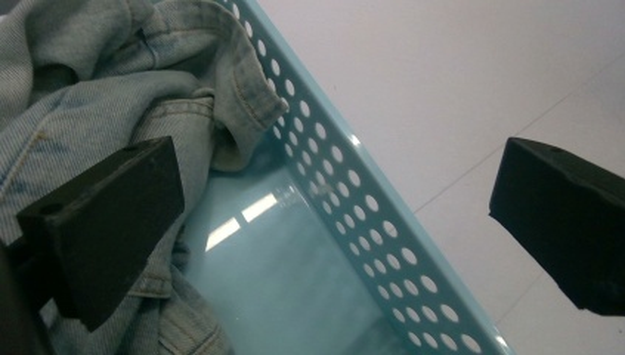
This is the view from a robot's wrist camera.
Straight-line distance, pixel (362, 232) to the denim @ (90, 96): 15cm.
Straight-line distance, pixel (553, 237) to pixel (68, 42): 20cm.
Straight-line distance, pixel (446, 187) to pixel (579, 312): 13cm.
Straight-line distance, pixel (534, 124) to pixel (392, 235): 23cm.
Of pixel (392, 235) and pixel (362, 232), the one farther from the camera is pixel (362, 232).
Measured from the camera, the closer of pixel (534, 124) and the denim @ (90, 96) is the denim @ (90, 96).
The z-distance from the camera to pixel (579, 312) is 23cm.
